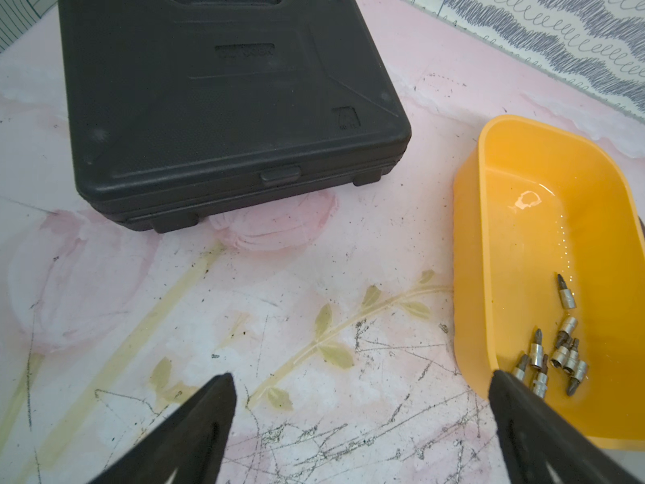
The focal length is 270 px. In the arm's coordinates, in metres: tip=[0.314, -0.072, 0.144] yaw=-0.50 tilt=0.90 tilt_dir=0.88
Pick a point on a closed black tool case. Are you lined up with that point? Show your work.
Closed black tool case: at (223, 104)
Where the gripper would land if lowered vertically: (324, 374)
Error right in the image ≈ -0.086 m
Error up in the image ≈ 0.162 m
Image right, in the arm's axes = (cos(yaw), sin(yaw)) = (cos(-0.50), sin(-0.50)) = (0.878, -0.479)
Image up, in the arm's axes = (-sin(yaw), cos(yaw)) = (0.479, 0.878)
Move = error right · image right + error up · image up = -0.086 · (0.878, -0.479) + 0.162 · (0.479, 0.878) = (0.002, 0.183) m
Goal = tip + move = (0.314, -0.072) + (0.002, 0.183) = (0.316, 0.111) m
Length of the move = √(0.002² + 0.183²) = 0.183 m
Lined up (within 0.02 m)? 0.183 ≥ 0.02, so no
